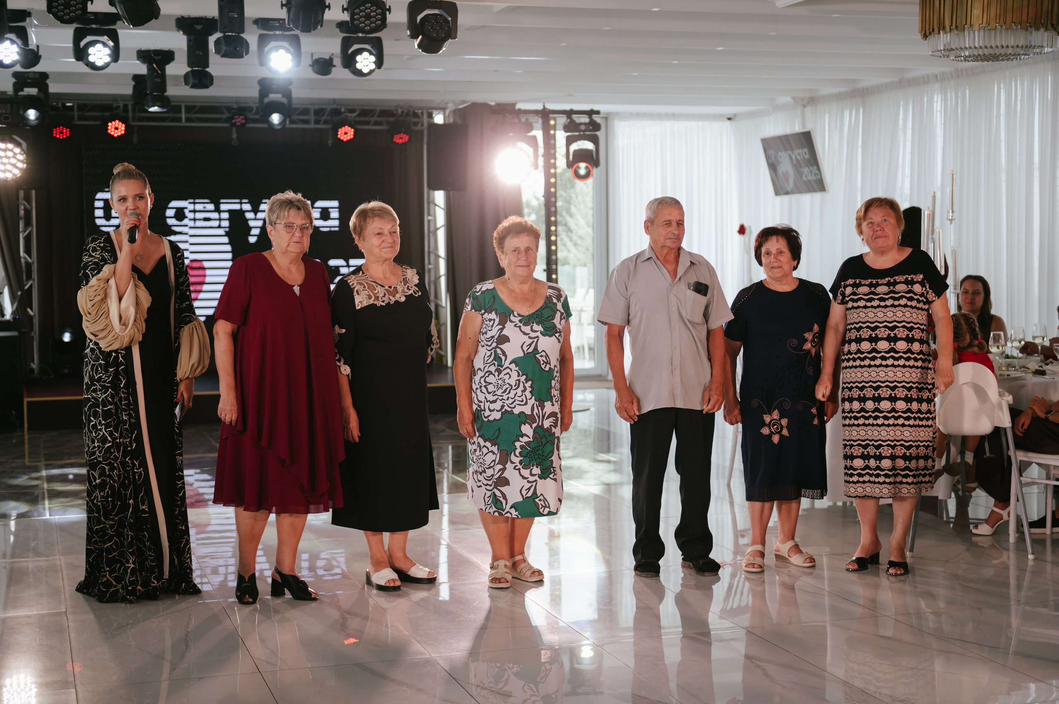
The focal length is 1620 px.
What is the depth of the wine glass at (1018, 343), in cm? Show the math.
Edge pixels: (1017, 326), (1017, 357)
Physical span ≈ 17.6 cm
Apparent span = 357 - 326 = 31 px
Depth = focal length * physical span / apparent span = 1620 * 17.6 / 31 = 919.7 cm
